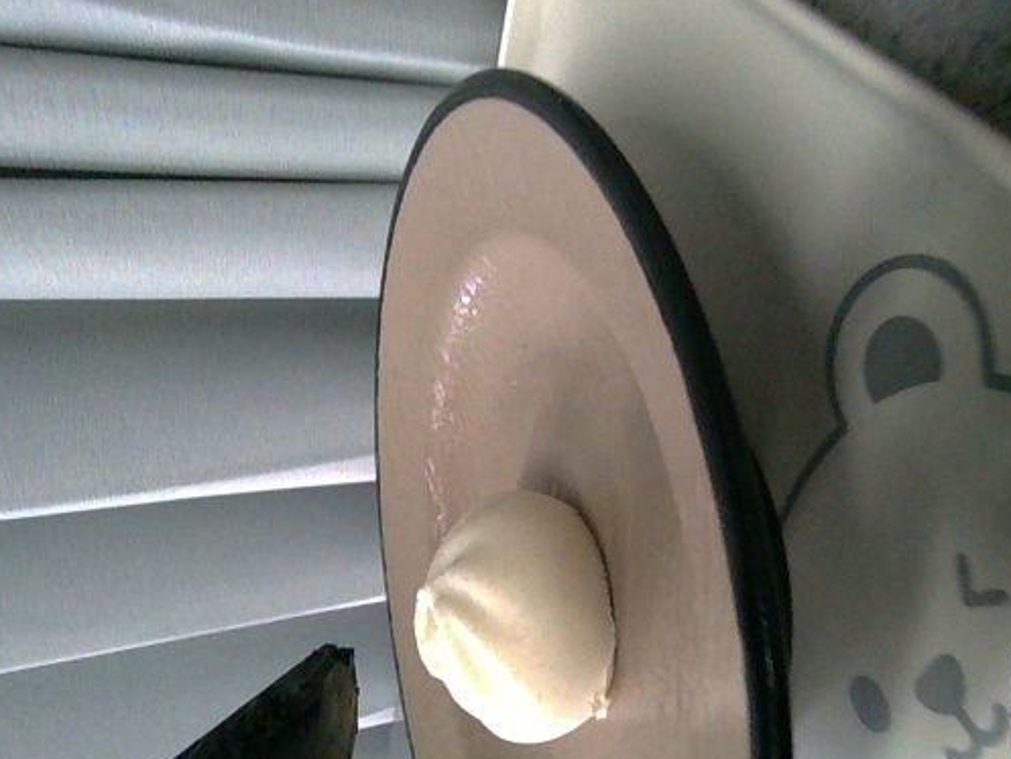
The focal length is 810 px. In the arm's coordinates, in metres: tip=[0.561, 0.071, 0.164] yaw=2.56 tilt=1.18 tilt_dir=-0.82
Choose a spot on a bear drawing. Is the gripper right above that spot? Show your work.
Bear drawing: pixel (965, 662)
Spot straight below the gripper: (972, 604)
Error right in the image ≈ 0.000 m
Error up in the image ≈ -0.009 m
Image right, in the arm's axes = (cos(yaw), sin(yaw)) = (cos(2.56), sin(2.56)) = (-0.836, 0.549)
Image up, in the arm's axes = (-sin(yaw), cos(yaw)) = (-0.549, -0.836)
Move = error right * image right + error up * image up = 0.000 * (-0.836, 0.549) + (-0.009) * (-0.549, -0.836) = (0.005, 0.008) m
Target = tip + move = (0.561, 0.071) + (0.005, 0.008) = (0.566, 0.079) m
Length of the move = sqrt(0.005^2 + 0.008^2) = 0.009 m
Lined up (within 0.02 m)? 0.009 < 0.02, so yes
